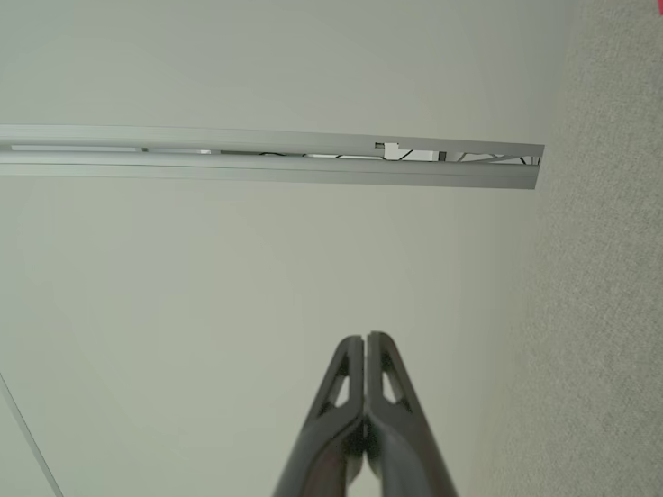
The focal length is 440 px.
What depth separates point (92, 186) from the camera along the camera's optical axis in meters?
0.766

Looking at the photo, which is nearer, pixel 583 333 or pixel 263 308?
pixel 583 333

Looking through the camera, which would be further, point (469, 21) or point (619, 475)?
point (469, 21)

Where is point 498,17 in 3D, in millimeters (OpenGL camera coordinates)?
(221, 305, -612)

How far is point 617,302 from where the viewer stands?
226 millimetres

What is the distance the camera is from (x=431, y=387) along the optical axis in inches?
33.03

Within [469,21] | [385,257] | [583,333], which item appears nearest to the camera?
[583,333]

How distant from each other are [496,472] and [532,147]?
18.67 inches

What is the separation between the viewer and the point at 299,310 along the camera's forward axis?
2.685 feet

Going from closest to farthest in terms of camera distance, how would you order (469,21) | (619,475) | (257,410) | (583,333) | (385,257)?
(619,475) → (583,333) → (469,21) → (385,257) → (257,410)

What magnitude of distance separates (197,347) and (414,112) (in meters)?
0.584

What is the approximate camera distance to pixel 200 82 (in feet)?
2.273

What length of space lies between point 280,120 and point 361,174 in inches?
5.69

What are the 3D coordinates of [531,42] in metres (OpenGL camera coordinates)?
(0.270, 0.278, -0.618)

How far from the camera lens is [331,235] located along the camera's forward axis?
0.757 m

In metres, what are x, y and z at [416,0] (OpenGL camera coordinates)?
(0.112, 0.324, -0.617)

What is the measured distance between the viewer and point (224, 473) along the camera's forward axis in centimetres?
100.8

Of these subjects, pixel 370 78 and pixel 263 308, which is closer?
pixel 370 78

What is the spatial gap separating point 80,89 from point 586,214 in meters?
0.723

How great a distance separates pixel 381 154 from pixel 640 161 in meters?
0.500

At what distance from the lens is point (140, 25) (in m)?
0.670

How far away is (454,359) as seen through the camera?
0.821 meters

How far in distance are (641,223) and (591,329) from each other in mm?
70
